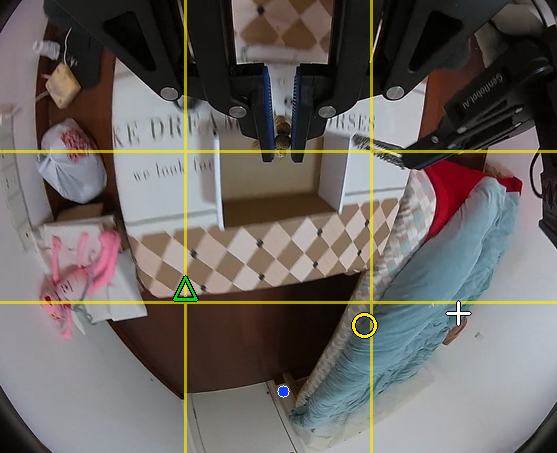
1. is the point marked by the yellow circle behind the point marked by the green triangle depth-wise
yes
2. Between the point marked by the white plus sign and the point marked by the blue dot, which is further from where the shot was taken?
point marked by the blue dot
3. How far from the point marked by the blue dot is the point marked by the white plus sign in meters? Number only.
1.750
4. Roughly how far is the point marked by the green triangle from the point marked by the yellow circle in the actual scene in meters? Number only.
0.590
